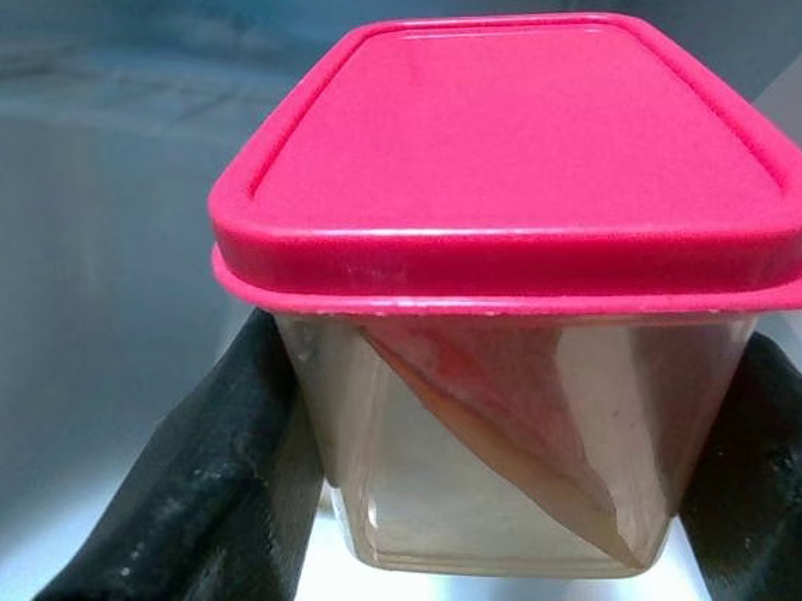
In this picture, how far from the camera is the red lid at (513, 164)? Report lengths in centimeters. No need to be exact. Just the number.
7
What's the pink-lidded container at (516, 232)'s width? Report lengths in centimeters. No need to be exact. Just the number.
7
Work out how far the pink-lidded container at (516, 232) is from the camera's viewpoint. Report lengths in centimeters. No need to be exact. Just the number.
5
